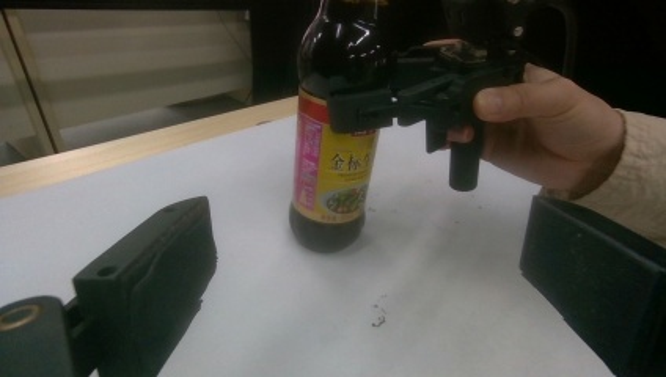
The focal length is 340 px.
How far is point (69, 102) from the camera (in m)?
1.25
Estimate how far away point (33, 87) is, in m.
1.14
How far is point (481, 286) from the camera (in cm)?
27.7
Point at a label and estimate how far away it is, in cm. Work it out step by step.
Location: (333, 154)
Edges: (295, 155), (372, 159)
Size in pixels = √((372 − 295)² + (159 − 155)²) = 77 px
Physical size ≈ 5.6 cm
Distance from the camera = focal length × physical size / size in pixels = 340 × 5.6 / 77 = 24.7 cm
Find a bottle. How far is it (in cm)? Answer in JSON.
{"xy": [346, 49], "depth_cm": 20.0}
